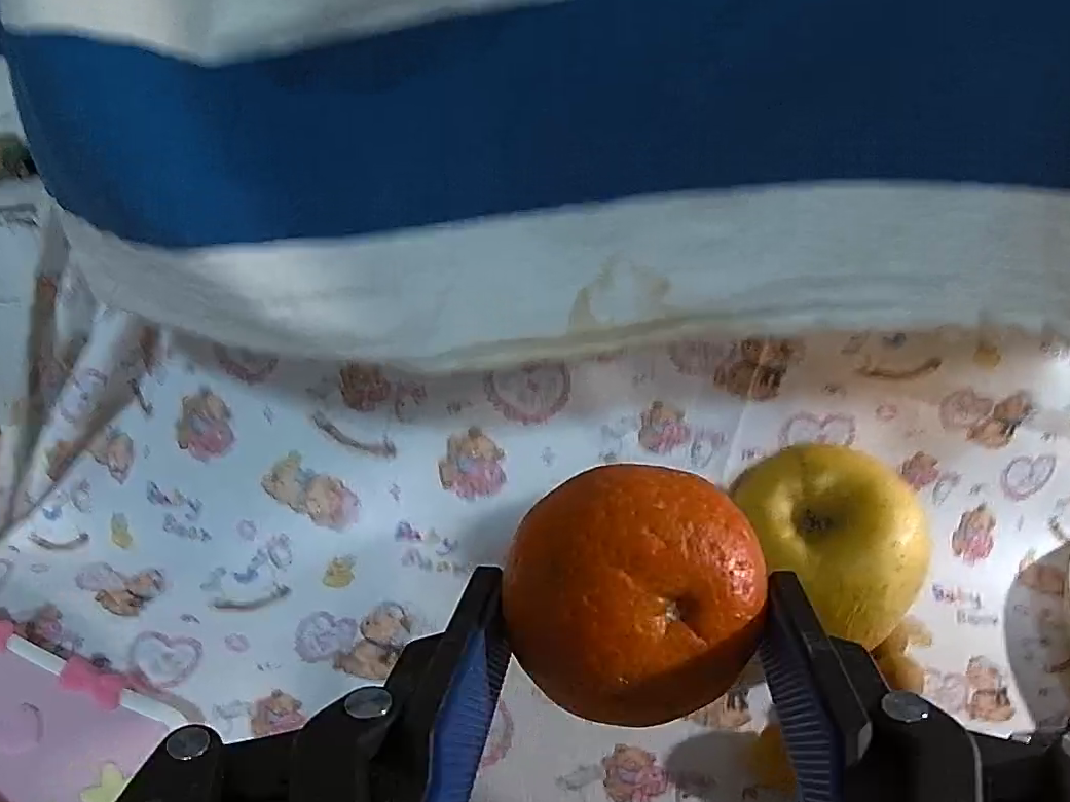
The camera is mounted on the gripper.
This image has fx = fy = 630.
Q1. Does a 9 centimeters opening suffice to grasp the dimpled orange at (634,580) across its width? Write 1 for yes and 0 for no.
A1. 1

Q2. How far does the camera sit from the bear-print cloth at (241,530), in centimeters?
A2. Its depth is about 25.4 centimeters.

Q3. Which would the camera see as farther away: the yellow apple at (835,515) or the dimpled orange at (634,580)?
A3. I think the yellow apple.

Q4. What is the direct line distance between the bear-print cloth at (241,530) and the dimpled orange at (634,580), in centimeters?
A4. Approximately 24.2 centimeters.

